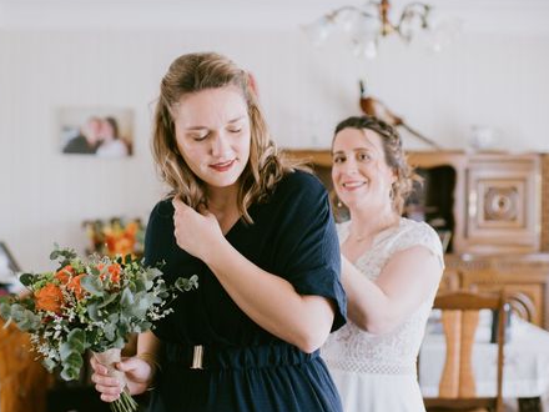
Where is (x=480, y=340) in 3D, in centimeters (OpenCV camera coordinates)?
(93, 61, 379)

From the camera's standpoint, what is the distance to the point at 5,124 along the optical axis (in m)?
5.67

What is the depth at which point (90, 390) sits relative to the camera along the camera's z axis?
470cm

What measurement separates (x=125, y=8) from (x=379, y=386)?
13.4 feet

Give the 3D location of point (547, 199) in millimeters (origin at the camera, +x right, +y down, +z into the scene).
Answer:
(1794, -46, 5491)

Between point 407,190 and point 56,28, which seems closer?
point 407,190

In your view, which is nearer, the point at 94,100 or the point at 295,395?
the point at 295,395

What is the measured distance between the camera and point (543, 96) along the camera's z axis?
5841mm

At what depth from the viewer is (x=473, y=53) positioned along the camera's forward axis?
5812mm

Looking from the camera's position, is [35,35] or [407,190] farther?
[35,35]

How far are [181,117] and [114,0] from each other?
4.41m

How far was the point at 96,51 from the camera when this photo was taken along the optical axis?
5682 millimetres

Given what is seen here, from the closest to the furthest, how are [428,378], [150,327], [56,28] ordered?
[150,327], [428,378], [56,28]

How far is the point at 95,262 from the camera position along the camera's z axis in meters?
1.49

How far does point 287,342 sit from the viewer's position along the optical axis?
1467 millimetres

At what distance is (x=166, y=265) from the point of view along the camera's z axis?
1.53 metres

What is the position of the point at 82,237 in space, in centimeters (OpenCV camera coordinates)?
(-132, 22, 569)

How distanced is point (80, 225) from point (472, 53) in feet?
9.79

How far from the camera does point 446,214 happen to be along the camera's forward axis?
18.8 feet

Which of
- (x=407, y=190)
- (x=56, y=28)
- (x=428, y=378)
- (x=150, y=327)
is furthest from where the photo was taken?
(x=56, y=28)

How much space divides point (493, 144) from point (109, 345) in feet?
15.0

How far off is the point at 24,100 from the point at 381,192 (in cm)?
394

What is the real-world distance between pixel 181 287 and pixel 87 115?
4472 mm
